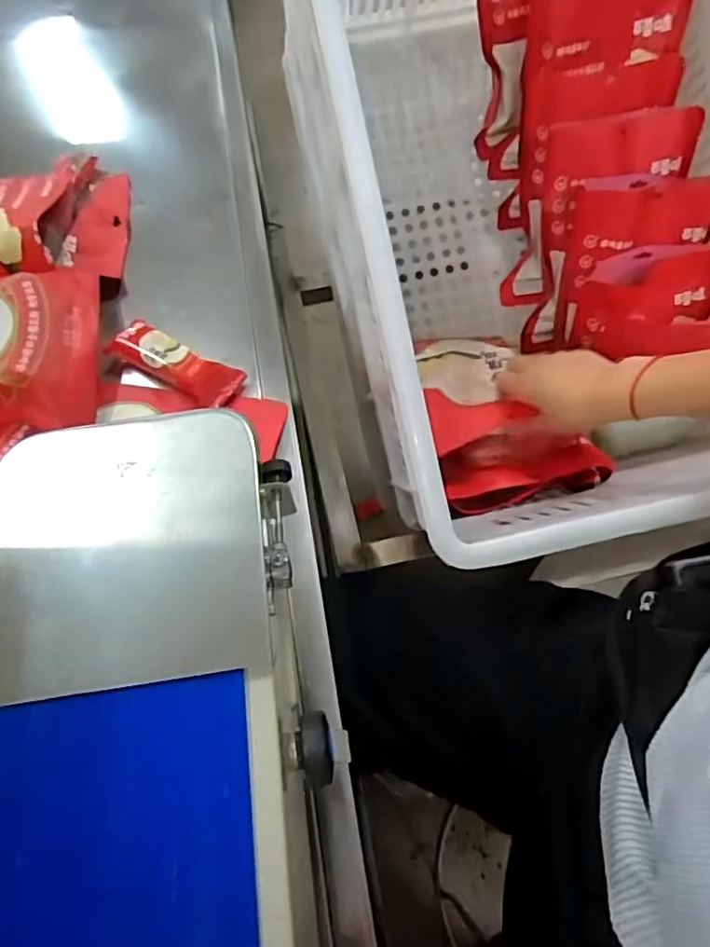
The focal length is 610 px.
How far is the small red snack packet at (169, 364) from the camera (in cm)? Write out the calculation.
Opposite edges: (116, 335), (238, 396)
Physical size: about 12.5 cm
Apparent size = sqrt((238 - 116)^2 + (396 - 335)^2) = 136 px
Distance from the camera = focal length * physical size / apparent size = 610 * 12.5 / 136 = 56.1 cm
